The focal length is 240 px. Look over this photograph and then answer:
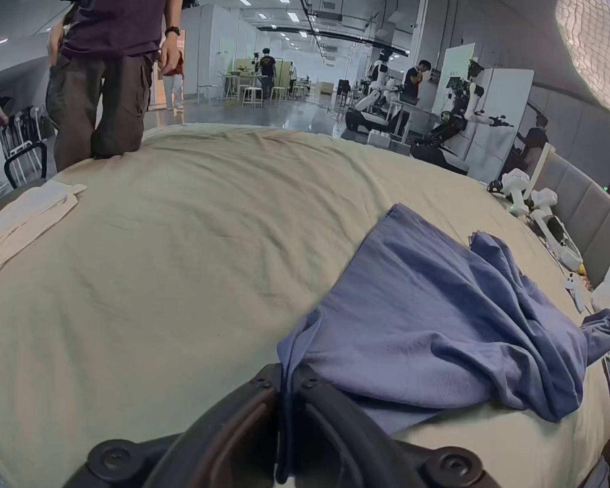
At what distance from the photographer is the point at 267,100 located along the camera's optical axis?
5.27 metres

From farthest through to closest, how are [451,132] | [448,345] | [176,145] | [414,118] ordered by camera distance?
[414,118] > [451,132] > [176,145] > [448,345]

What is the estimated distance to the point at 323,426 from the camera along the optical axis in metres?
0.06

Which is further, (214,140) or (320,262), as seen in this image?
(214,140)

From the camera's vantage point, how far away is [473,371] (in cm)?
17.3

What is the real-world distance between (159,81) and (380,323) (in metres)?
7.82

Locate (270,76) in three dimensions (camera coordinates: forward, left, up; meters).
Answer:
(5.199, 0.812, 4.418)

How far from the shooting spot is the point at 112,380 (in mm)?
135

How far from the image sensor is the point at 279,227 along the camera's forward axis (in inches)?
13.44

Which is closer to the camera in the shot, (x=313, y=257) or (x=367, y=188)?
(x=313, y=257)

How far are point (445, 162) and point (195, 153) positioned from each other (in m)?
2.56

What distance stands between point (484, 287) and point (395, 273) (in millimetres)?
159

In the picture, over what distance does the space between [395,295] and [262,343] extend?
15.9 centimetres

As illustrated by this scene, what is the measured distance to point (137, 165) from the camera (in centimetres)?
48.3

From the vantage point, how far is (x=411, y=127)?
3562 mm

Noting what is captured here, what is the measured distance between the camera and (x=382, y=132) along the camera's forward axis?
3219 mm

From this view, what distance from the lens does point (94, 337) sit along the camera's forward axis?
6.23 inches

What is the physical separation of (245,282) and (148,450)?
0.21 meters

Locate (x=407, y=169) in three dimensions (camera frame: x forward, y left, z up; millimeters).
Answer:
(735, -348, 258)

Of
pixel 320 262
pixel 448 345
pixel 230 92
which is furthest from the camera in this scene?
pixel 230 92

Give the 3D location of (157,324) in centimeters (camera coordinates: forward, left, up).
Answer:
(19.0, 14.3, -7.6)

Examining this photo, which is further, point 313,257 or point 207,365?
point 313,257

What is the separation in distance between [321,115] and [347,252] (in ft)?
16.23
